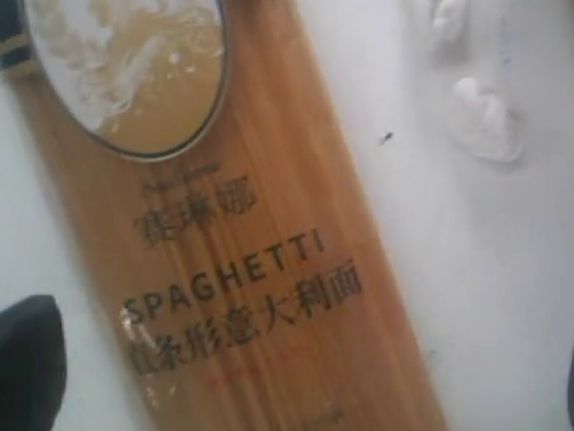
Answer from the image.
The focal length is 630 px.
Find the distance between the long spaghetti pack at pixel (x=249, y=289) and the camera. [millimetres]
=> 179 millimetres
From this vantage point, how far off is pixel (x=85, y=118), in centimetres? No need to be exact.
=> 18 centimetres
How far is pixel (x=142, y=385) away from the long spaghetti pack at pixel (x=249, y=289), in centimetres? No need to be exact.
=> 4 centimetres
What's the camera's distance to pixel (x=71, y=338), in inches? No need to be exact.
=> 8 inches
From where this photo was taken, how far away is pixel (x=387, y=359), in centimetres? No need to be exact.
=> 19 centimetres
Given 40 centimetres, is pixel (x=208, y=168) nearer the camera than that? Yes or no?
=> yes
